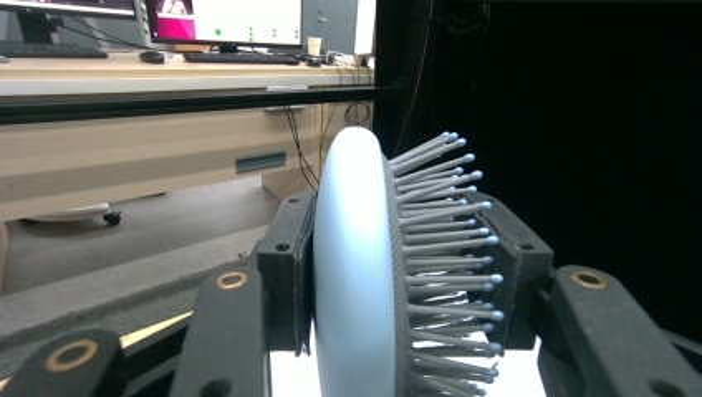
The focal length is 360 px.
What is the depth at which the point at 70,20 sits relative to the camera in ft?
4.466

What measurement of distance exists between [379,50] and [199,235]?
108.7 centimetres

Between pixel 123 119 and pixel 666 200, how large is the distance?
1.530m

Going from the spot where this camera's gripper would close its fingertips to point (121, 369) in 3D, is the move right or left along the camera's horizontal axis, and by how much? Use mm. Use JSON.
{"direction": "left", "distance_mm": 46}

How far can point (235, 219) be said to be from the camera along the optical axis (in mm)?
1737

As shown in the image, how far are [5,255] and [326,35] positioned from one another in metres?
4.200

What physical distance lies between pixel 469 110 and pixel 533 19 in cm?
36.4

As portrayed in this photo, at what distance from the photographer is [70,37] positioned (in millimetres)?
1354

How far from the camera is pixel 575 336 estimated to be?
0.061m

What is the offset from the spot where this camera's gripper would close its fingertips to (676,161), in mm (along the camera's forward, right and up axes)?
(756, 782, 99)

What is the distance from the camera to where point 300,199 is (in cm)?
11.6

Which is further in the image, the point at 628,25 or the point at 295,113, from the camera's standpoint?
the point at 295,113

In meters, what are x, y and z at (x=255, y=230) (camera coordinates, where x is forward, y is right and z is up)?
(1.661, -0.444, -0.149)

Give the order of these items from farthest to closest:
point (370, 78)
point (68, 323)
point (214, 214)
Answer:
1. point (214, 214)
2. point (370, 78)
3. point (68, 323)

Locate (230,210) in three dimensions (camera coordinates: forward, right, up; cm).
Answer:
(180.8, -60.9, -6.2)

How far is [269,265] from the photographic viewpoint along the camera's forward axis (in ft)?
0.253

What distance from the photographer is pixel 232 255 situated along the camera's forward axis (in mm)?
1480

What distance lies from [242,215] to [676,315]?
5.366 feet

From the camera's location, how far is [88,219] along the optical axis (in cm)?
164.0

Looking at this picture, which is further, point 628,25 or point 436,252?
point 628,25

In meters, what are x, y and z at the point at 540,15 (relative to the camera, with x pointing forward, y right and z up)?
(1.051, 0.556, 0.540)

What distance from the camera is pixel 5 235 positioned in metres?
1.439

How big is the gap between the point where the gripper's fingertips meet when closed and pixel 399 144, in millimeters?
1266

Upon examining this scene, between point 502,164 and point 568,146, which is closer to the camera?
point 568,146

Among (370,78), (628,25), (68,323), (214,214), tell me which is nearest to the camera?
(628,25)

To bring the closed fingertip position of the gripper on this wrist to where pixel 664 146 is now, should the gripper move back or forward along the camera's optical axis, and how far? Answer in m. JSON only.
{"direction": "forward", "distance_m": 0.767}

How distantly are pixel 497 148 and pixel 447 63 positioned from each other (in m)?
0.353
